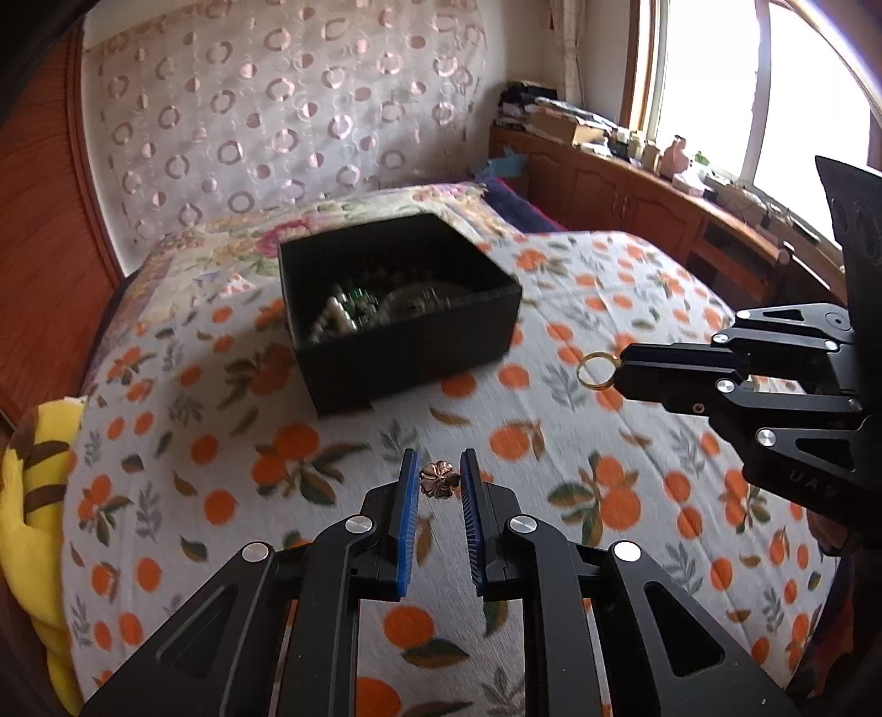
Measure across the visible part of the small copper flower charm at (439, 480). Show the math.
Real size ≈ 1.5 cm
Opposite edges: (439, 499), (441, 460)
Apparent size = √((441 − 439)² + (499 − 460)²) = 39 px
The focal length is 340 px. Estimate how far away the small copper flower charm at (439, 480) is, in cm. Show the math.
Depth = focal length × real size ÷ apparent size = 340 × 1.5 ÷ 39 = 13.1 cm
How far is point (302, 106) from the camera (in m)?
1.294
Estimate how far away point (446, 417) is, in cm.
19.2
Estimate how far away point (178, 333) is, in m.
0.236
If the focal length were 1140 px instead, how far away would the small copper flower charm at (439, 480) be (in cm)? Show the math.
Depth = focal length × real size ÷ apparent size = 1140 × 1.5 ÷ 39 = 43.8 cm
